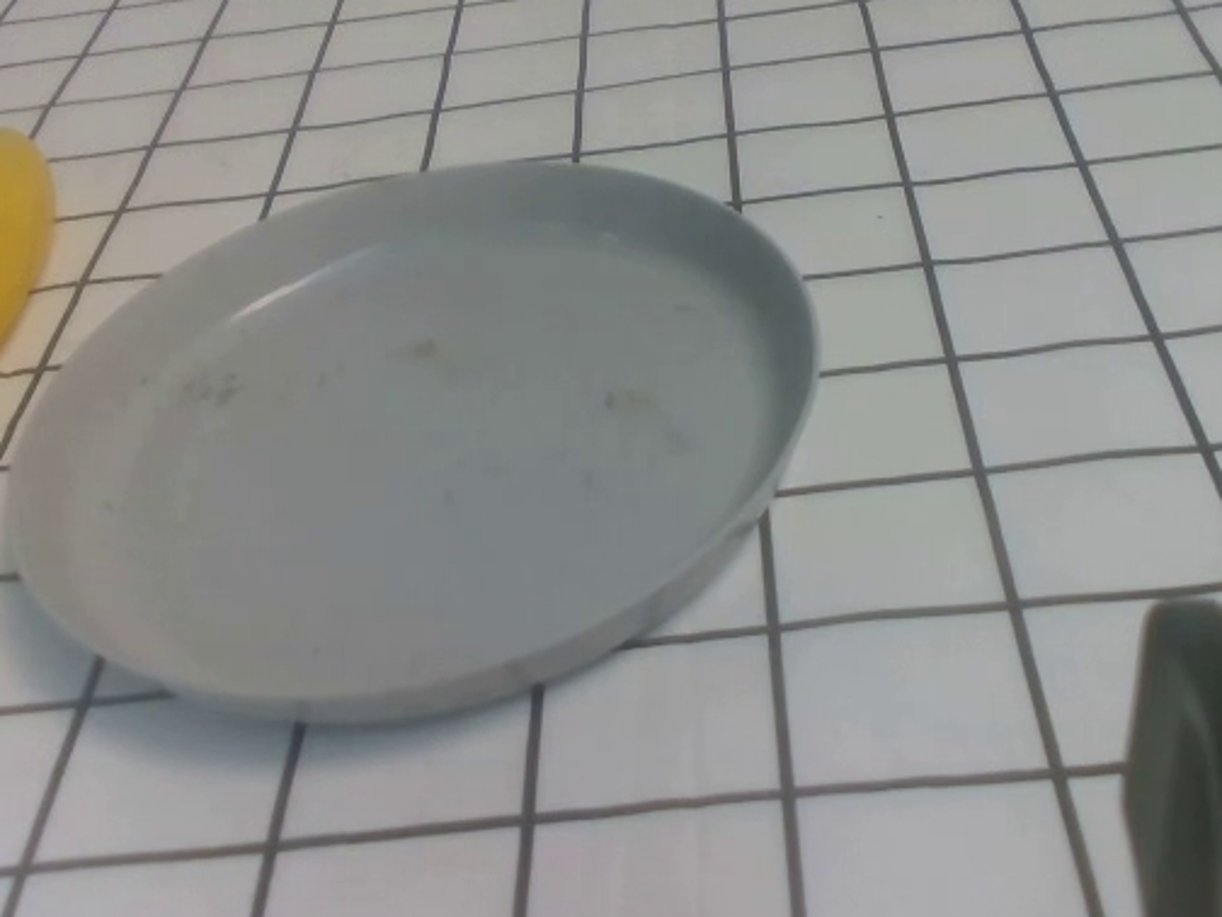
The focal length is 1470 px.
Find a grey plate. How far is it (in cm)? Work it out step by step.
Location: (418, 445)
Opposite edges: (20, 566), (812, 328)
Apparent span = sqrt((812 - 20)^2 + (566 - 328)^2) = 827 px
Real span ≈ 18.7 cm
Distance = focal length * real span / apparent span = 1470 * 18.7 / 827 = 33.2 cm
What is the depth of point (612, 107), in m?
0.47
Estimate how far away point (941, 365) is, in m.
0.36
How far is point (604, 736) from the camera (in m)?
0.29
